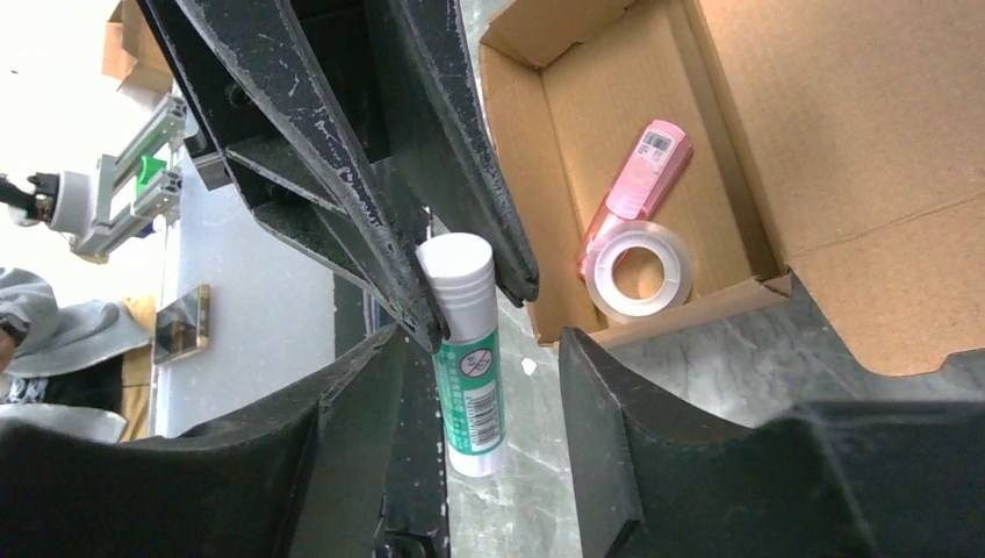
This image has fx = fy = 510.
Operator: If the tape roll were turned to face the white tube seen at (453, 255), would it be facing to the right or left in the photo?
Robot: left
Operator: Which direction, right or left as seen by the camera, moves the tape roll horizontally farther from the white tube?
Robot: right
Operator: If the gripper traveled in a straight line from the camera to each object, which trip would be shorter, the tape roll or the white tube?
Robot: the white tube
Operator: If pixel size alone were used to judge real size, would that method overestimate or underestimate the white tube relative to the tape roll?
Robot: overestimate
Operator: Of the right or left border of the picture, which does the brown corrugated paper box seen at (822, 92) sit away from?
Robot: left
